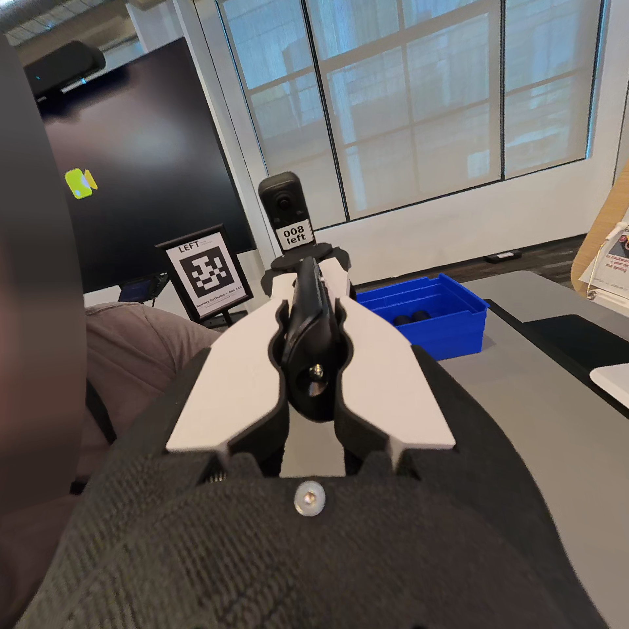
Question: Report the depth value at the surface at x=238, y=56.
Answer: 93.8in

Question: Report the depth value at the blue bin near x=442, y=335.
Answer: 19.1in

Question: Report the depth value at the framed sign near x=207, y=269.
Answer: 39.1in

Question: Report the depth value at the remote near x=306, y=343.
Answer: 3.7in

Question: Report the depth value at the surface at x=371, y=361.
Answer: 3.5in

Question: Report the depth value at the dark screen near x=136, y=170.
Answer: 56.0in

